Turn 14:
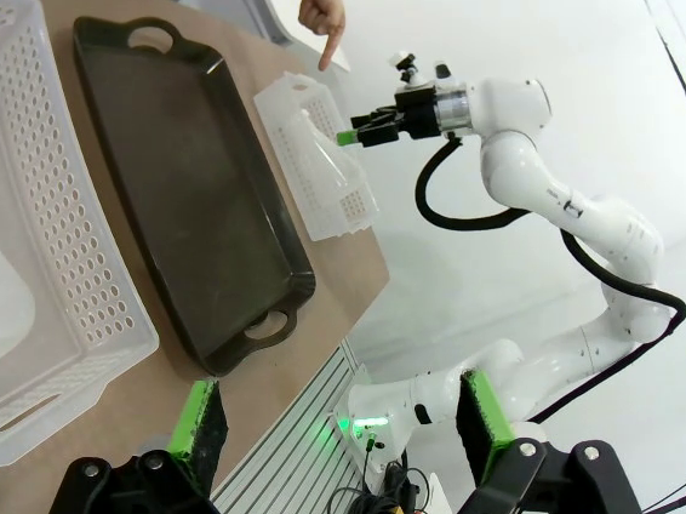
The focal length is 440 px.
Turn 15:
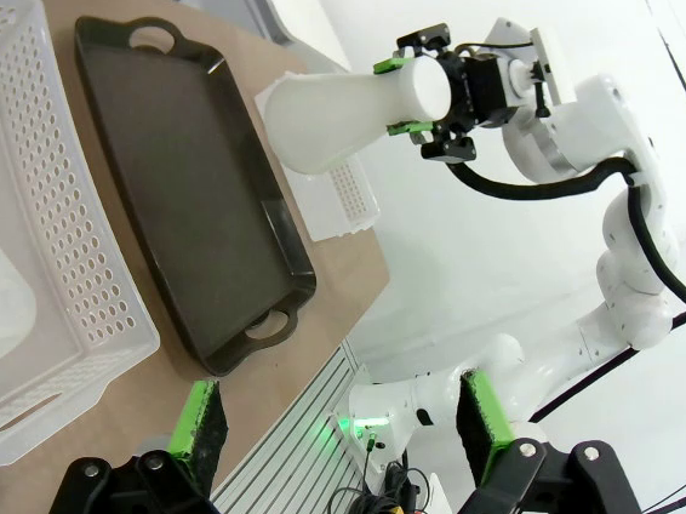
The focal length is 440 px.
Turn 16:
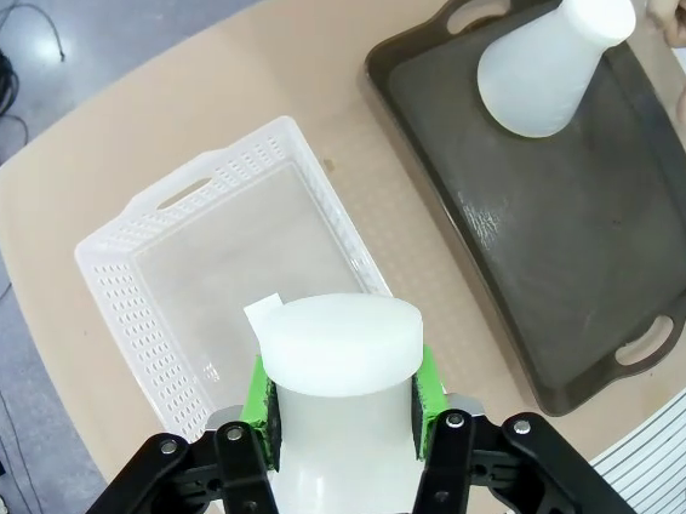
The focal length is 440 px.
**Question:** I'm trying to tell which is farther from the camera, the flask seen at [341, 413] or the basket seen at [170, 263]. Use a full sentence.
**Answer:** Of the flask seen at [341, 413] and the basket seen at [170, 263], the more distant from the viewpoint is the basket.

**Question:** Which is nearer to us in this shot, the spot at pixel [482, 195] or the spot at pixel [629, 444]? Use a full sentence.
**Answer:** Looking at the spot at pixel [482, 195] and the spot at pixel [629, 444], what sits nearer the lens is the spot at pixel [482, 195].

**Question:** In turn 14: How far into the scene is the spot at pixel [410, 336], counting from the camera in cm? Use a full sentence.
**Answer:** The spot at pixel [410, 336] has a depth from the camera of 189.5cm.

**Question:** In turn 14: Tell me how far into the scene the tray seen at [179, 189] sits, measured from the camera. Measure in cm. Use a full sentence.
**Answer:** The range from the camera to the tray seen at [179, 189] is 45.4cm.

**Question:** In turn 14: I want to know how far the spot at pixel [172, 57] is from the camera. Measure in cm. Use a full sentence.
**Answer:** By my estimate, the spot at pixel [172, 57] is 51.1cm from the camera.

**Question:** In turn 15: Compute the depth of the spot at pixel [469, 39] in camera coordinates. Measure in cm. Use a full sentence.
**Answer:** By my estimate, the spot at pixel [469, 39] is 146.5cm from the camera.

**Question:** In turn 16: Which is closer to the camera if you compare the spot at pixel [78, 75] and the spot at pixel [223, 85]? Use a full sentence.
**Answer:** From the camera's viewpoint, the closer of the spot at pixel [78, 75] and the spot at pixel [223, 85] is the spot at pixel [223, 85].

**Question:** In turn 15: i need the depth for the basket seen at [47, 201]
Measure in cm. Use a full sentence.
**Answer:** The basket seen at [47, 201] has a depth from the camera of 26.8cm.

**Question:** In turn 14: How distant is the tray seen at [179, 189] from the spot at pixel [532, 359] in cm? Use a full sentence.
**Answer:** The distance of the spot at pixel [532, 359] from the tray seen at [179, 189] is about 72.5cm.

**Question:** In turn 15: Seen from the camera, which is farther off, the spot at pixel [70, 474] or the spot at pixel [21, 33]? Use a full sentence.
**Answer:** Of the spot at pixel [70, 474] and the spot at pixel [21, 33], the one farther from the camera is the spot at pixel [21, 33].

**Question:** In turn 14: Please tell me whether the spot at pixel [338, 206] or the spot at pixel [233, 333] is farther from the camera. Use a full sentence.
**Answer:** Between the spot at pixel [338, 206] and the spot at pixel [233, 333], the one lying at greater depth is the spot at pixel [338, 206].

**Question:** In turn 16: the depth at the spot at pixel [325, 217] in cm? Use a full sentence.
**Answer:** The depth at the spot at pixel [325, 217] is 38.6cm.

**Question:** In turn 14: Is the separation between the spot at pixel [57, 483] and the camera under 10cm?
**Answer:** No.

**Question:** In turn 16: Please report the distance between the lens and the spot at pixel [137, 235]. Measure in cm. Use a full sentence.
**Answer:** The spot at pixel [137, 235] has a depth from the camera of 35.4cm.

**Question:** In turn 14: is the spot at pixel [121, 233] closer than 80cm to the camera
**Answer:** Yes.

